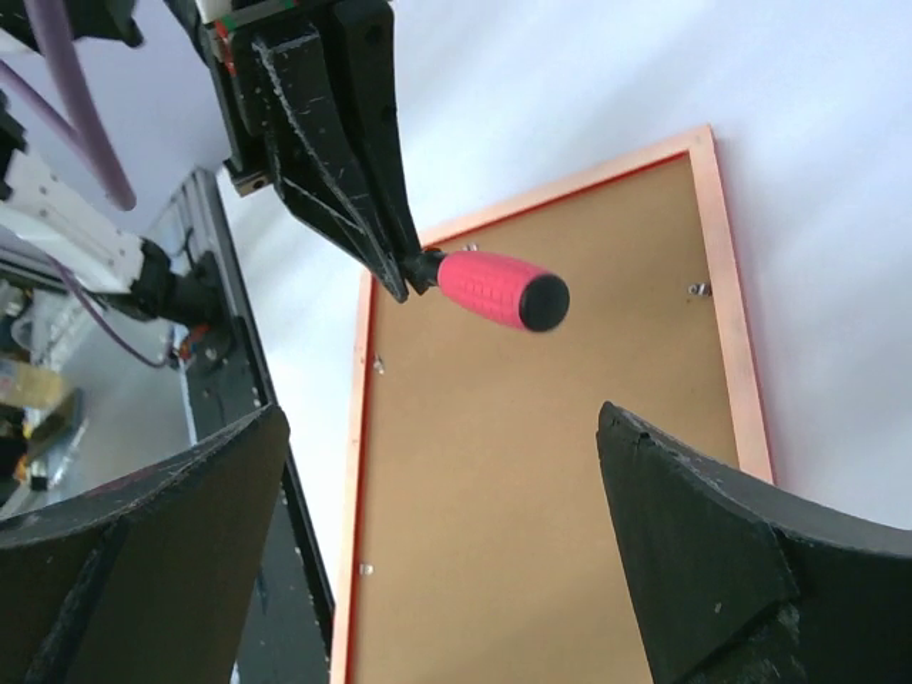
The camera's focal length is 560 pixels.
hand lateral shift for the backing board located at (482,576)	Right: 2.3 centimetres
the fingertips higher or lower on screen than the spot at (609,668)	Higher
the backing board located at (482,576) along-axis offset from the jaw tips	5.1 centimetres
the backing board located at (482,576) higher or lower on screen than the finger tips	Lower
